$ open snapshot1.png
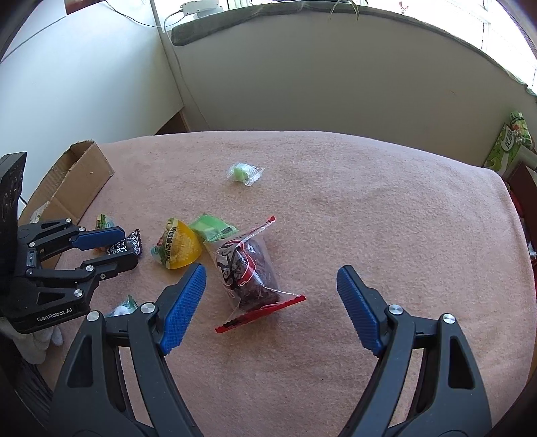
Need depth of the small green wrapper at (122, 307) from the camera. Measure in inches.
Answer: It's roughly 4.9 inches from the lens.
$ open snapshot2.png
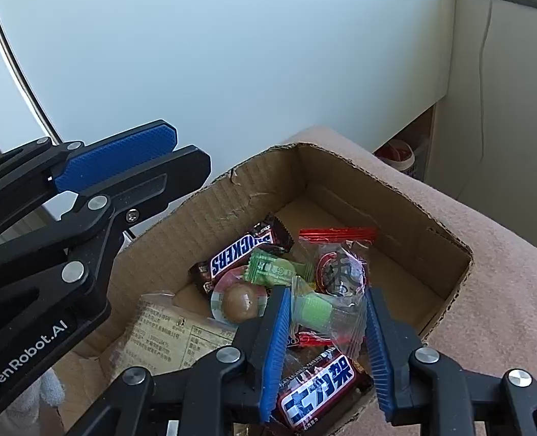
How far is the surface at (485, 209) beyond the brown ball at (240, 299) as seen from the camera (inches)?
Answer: 15.3 inches, approximately.
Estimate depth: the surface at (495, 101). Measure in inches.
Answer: About 17.3 inches from the camera.
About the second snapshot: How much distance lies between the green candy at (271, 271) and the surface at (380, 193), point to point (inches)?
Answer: Estimated: 3.6 inches.
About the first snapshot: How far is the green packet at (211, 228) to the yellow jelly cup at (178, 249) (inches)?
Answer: It's about 1.2 inches.
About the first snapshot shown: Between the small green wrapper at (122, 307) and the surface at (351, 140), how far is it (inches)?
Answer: Estimated: 11.0 inches.
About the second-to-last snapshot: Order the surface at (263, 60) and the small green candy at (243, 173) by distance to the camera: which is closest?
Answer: It looks like the small green candy at (243, 173) is nearer.
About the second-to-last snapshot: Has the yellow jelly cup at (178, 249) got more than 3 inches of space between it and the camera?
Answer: yes
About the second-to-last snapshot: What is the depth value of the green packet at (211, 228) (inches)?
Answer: The depth is 6.0 inches.
